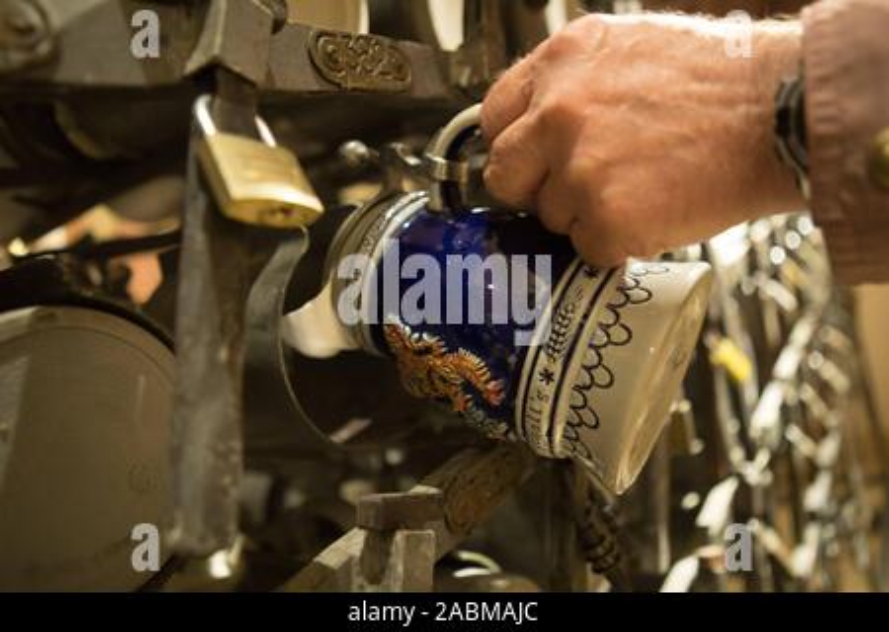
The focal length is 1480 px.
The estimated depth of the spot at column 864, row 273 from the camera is 69 centimetres.
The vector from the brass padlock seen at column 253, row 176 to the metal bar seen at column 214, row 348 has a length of 7 centimetres.
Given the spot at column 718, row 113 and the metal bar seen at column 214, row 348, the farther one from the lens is the spot at column 718, row 113.
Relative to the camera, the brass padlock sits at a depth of 57 centimetres.
